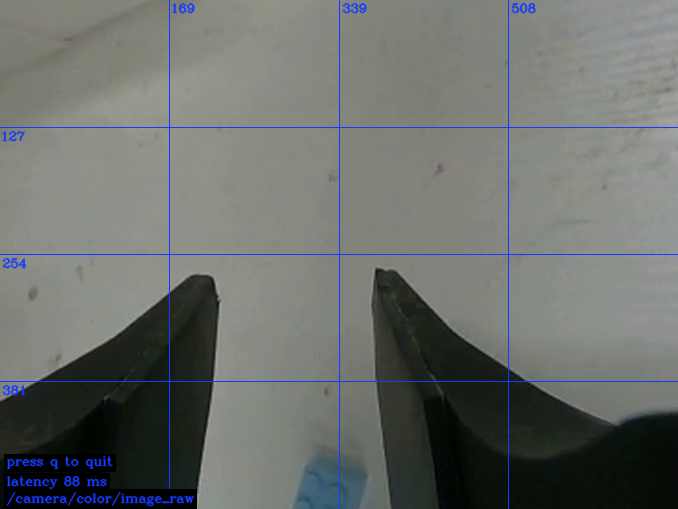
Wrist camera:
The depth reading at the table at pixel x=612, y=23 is 18.6 centimetres.
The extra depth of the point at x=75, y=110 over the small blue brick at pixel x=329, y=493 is 5.2 centimetres.
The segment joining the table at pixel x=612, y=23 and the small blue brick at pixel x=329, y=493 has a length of 14.7 centimetres.
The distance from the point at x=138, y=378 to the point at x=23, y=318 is 20.3 centimetres.
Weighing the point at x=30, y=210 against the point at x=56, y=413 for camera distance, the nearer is the point at x=56, y=413.
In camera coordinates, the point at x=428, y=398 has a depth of 8.5 centimetres.
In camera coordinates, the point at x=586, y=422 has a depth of 7.7 centimetres.
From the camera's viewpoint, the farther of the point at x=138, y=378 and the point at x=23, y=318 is the point at x=23, y=318.
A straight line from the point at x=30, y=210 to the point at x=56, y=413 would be 21.1 centimetres long.
